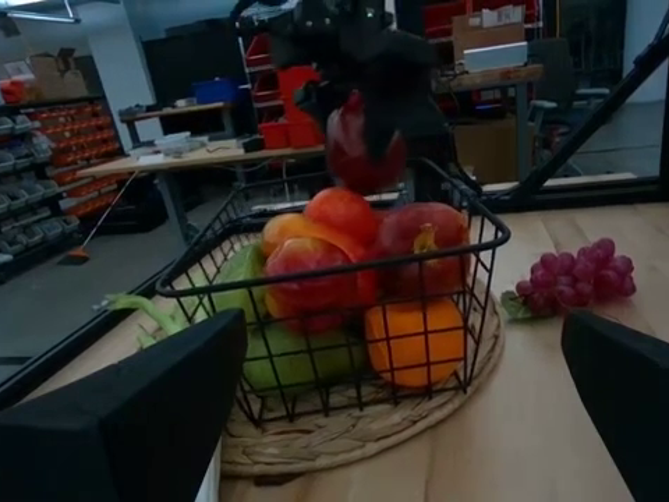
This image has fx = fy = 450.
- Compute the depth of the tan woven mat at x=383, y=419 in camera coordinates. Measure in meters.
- About 0.324 m
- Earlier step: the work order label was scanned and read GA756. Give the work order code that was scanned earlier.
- The work order code scanned earlier was GA756.
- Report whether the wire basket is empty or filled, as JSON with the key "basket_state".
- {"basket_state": "filled"}
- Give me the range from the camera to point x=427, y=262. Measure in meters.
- About 0.314 m
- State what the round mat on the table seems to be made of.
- It seems to be made of a woven, straw-like natural fiber.
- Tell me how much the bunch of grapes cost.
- I can't tell what the grapes cost from a photo.
